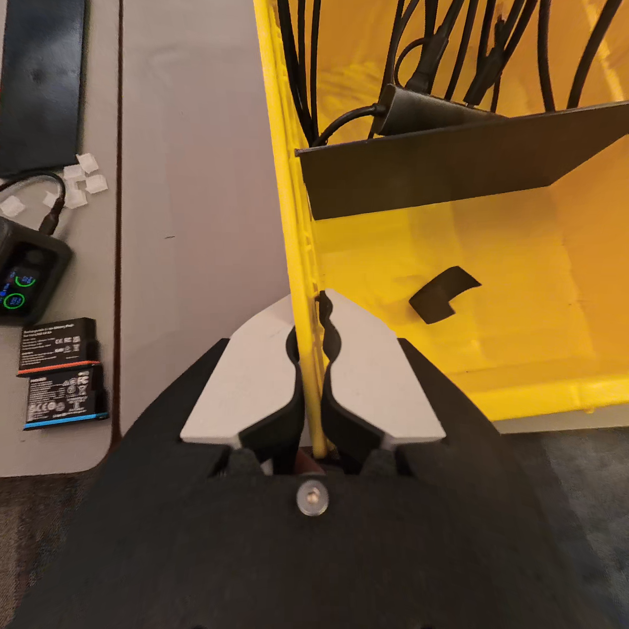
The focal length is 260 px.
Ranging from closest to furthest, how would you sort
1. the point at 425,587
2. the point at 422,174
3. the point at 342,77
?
the point at 425,587
the point at 422,174
the point at 342,77

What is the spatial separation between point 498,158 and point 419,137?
62 mm

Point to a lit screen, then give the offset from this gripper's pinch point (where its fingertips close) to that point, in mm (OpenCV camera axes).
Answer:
[24, 276], offset (-214, -18, 51)

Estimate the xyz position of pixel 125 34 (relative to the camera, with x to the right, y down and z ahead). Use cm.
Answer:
(-16.8, -25.0, 23.6)

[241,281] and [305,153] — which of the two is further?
[241,281]

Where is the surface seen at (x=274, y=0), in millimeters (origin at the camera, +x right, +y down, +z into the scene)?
(-22, -167, 140)

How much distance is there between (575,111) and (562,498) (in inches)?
9.79

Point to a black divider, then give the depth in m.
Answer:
(442, 170), 0.159 m

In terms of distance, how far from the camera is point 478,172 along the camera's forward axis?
0.544 feet

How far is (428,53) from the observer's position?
144 millimetres

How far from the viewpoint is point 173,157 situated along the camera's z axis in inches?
8.69

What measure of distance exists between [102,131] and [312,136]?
0.204m

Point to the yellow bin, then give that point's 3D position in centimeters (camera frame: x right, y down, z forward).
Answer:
(299, 258), at (-0.6, -2.2, 10.6)

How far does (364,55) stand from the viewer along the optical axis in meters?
0.212

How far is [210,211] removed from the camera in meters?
0.215

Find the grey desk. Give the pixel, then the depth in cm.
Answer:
(190, 170), 21.9 cm

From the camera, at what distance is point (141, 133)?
224 mm

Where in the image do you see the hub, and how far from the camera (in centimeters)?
(418, 112), 13.8 centimeters

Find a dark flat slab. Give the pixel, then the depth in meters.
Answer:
[41, 81], 0.241 meters

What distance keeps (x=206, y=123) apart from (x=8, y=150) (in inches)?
7.12

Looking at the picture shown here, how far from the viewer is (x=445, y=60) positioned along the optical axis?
207 millimetres

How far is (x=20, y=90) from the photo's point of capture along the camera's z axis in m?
0.241

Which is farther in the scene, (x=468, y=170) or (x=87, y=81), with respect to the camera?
(x=87, y=81)
